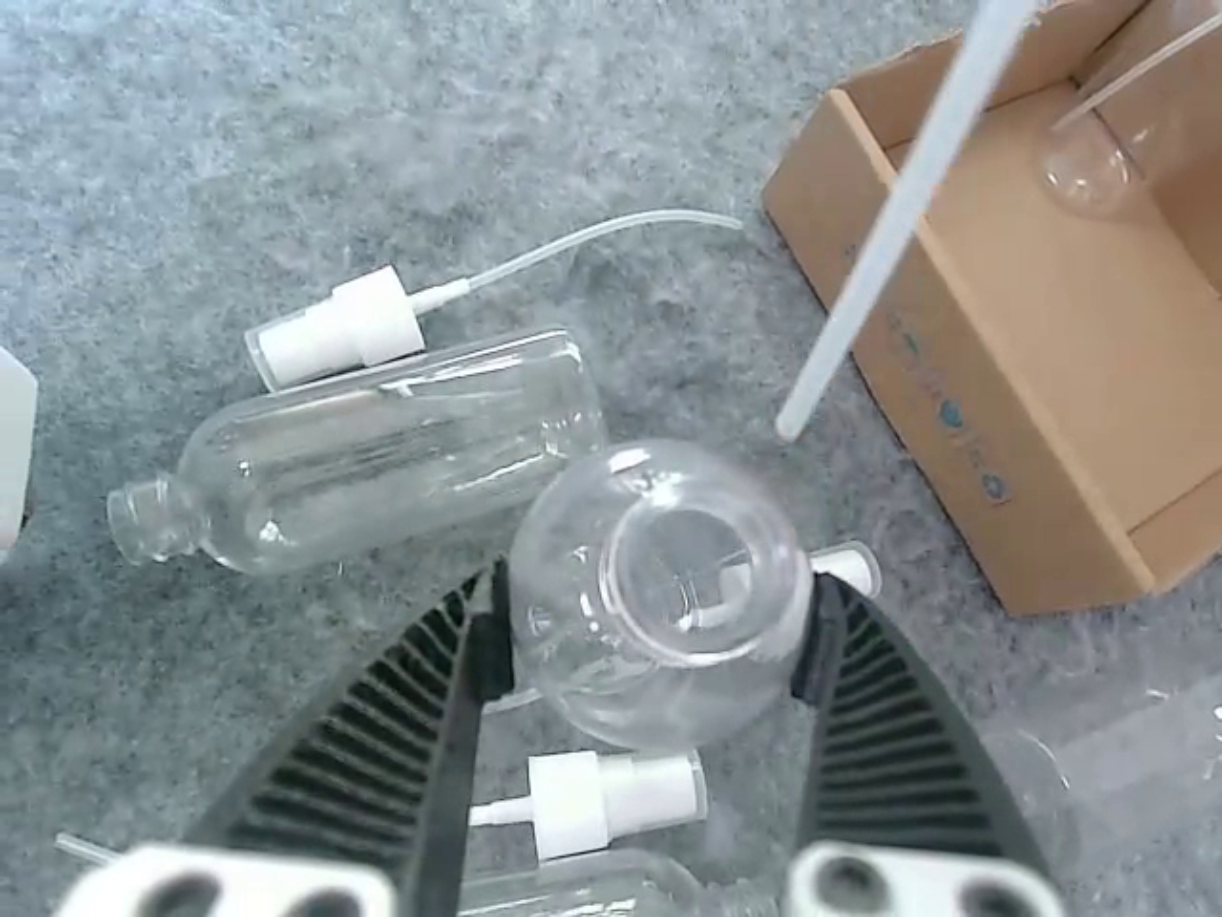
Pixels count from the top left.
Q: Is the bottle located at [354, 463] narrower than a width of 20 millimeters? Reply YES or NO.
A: NO
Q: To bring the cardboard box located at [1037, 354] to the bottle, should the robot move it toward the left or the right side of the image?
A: left
